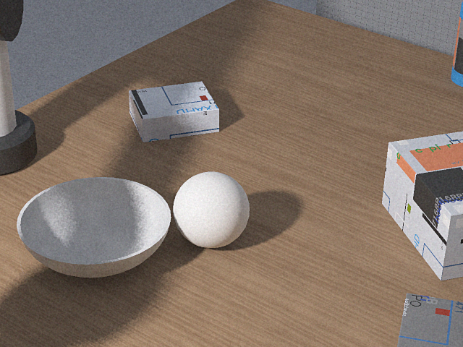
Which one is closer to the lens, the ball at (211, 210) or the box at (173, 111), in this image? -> The ball
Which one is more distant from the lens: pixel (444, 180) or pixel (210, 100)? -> Pixel (210, 100)
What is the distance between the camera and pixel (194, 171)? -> About 1007 millimetres
